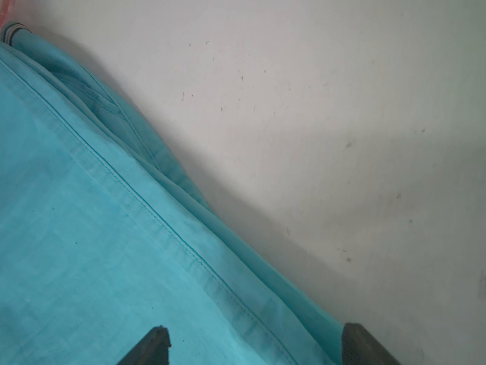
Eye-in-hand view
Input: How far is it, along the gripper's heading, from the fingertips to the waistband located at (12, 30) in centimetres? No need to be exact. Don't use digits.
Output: Nineteen centimetres
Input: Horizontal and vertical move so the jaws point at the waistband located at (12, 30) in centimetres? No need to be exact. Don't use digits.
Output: Twenty-one centimetres to the left / twelve centimetres up
